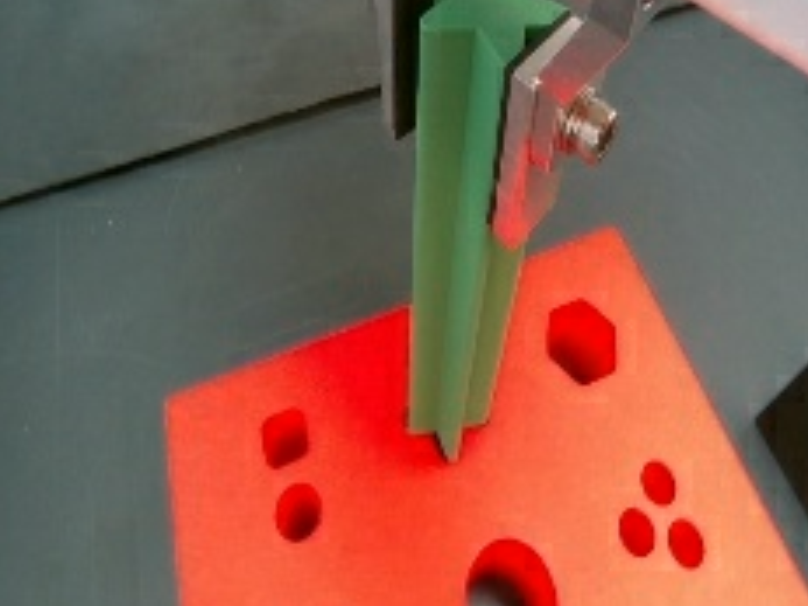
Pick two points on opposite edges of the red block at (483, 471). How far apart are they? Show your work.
True span ~ 24.1 cm
Opposite edges: (173, 471), (743, 471)
Span in the image = 743 - 173 = 570 px
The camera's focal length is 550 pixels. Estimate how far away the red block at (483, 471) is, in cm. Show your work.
Depth = focal length * true span / span in the image = 550 * 24.1 / 570 = 23.3 cm
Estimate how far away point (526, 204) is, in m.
0.126
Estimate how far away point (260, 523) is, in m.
0.217
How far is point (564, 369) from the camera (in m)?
0.296
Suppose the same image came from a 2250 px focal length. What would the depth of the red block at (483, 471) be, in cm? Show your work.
Depth = focal length * true span / span in the image = 2250 * 24.1 / 570 = 95.1 cm
